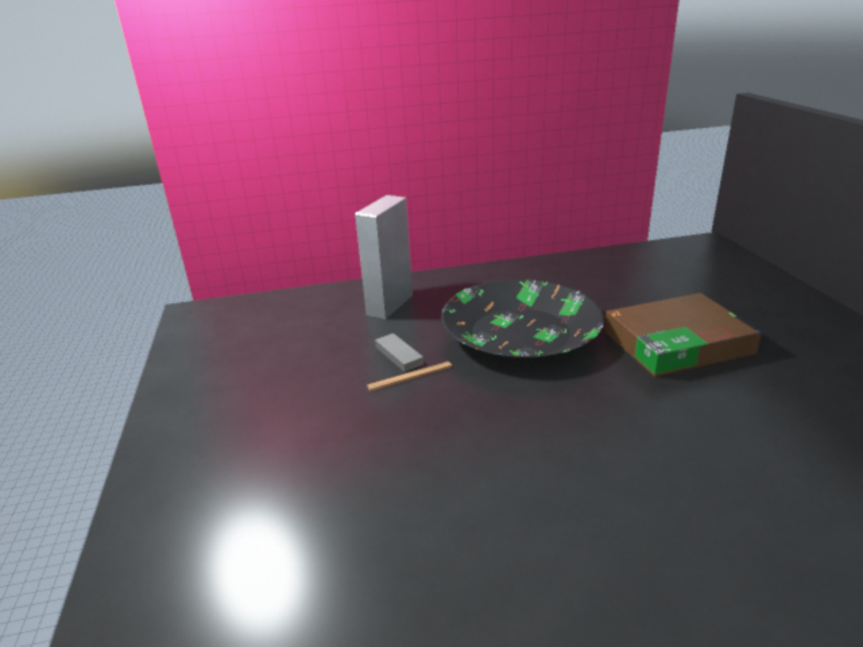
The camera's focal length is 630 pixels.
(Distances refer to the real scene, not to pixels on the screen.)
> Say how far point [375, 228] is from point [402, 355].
Roughly 6 in
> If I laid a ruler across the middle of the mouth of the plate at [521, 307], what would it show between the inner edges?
Roughly 7 in
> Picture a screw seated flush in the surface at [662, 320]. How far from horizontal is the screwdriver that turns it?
Roughly 90°
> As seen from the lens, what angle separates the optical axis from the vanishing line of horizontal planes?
Roughly 29°
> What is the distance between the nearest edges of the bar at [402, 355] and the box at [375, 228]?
Roughly 2 in
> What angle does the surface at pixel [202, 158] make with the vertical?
Roughly 0°
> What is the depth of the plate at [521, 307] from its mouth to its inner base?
Roughly 1 in
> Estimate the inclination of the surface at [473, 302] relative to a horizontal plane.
Roughly 34°
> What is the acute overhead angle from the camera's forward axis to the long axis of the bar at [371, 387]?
Roughly 67°
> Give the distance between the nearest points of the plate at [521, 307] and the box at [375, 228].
Roughly 3 in
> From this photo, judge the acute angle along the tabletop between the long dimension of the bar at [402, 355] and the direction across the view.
Roughly 57°
